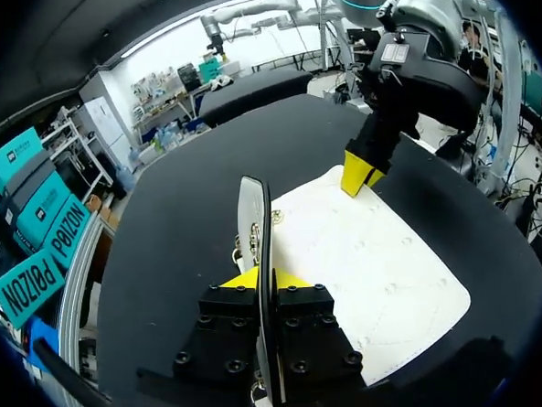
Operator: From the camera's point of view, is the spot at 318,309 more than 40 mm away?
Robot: yes
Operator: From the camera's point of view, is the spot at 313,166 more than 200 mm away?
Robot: yes
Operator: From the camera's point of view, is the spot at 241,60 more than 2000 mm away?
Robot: yes
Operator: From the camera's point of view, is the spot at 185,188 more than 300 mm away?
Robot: yes
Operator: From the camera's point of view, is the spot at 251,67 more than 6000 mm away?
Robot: no
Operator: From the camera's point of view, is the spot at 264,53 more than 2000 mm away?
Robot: yes
